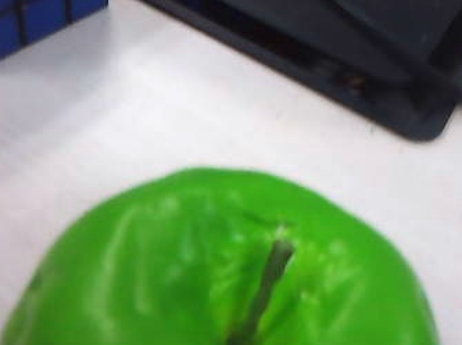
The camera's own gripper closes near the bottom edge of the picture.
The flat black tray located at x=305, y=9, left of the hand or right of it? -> Right.
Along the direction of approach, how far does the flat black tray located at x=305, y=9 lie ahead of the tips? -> About 17.2 cm.
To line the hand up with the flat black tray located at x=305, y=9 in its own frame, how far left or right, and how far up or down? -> Right 1.4 cm, down 2.1 cm.
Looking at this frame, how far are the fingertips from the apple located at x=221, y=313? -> About 0.4 cm.
